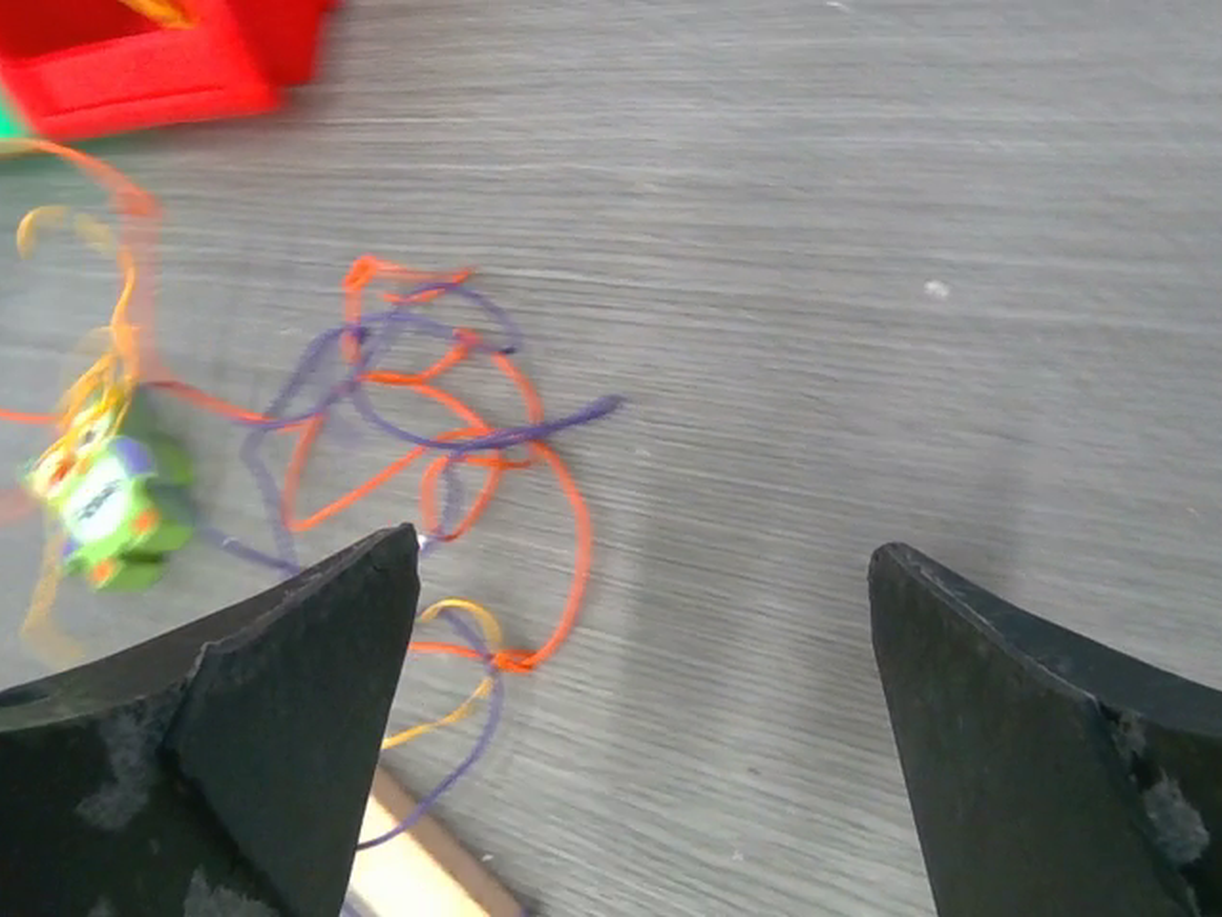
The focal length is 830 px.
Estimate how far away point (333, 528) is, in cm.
27.8
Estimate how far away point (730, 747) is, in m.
0.220
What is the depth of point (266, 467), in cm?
29.2
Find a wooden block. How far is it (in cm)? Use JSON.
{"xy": [417, 877], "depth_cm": 23.3}
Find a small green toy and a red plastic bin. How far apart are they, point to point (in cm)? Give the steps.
Small green toy: at (107, 482), depth ≈ 29.4 cm
Red plastic bin: at (102, 75), depth ≈ 29.1 cm
Gap in the image plane ≈ 14.5 cm
Depth gap = 29.4 - 29.1 = 0.3 cm
Distance = sqrt(gap in the image plane^2 + depth gap^2) = sqrt(14.5^2 + 0.3^2) = 14.5 cm
